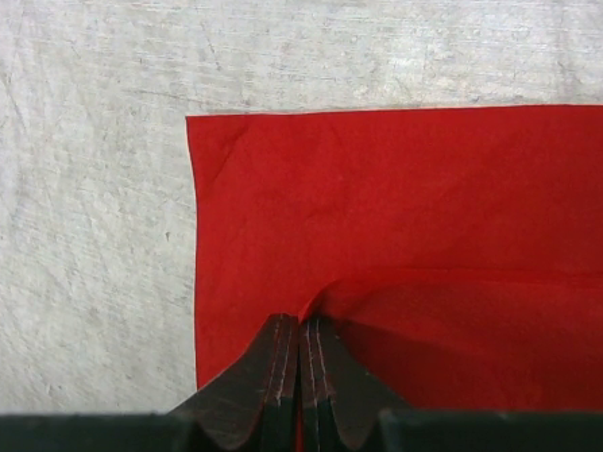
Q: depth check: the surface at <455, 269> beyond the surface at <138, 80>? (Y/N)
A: N
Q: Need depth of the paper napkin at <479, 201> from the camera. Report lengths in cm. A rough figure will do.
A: 12 cm or so.
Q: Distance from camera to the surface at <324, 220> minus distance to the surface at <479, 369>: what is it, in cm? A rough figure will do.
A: By about 2 cm.
